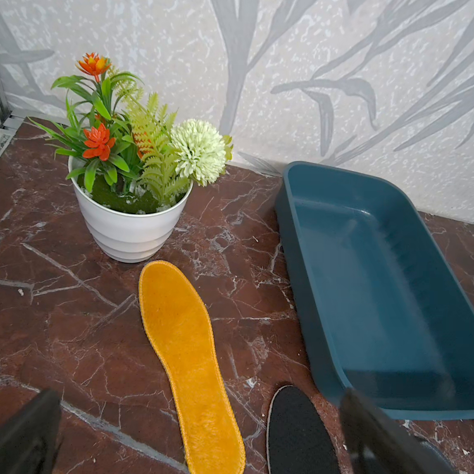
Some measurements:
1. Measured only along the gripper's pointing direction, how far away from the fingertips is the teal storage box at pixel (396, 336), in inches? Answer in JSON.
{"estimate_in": 9.6}
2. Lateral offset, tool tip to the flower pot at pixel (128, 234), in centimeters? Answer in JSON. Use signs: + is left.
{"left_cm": 7.7}
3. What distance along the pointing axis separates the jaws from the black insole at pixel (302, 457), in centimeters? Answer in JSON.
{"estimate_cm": 10.3}
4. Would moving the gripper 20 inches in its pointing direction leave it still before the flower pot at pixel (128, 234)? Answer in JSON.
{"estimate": false}
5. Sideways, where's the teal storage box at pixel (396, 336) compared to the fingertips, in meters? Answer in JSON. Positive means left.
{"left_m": -0.282}
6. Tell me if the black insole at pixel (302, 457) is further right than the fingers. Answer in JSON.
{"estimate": true}
